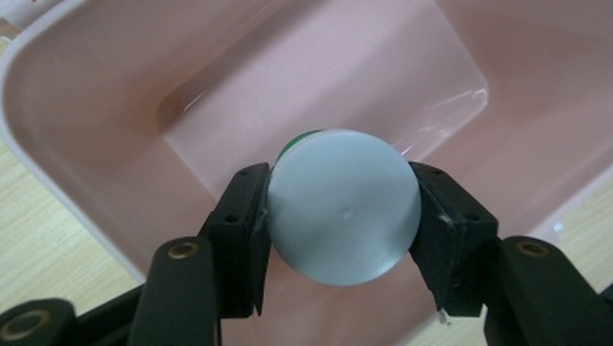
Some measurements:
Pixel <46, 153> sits 11.0 centimeters from the camera.
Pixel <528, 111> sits 20.9 centimeters from the camera.
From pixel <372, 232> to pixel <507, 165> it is 12.6 centimeters.
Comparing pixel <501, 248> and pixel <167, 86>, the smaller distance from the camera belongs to pixel <501, 248>.
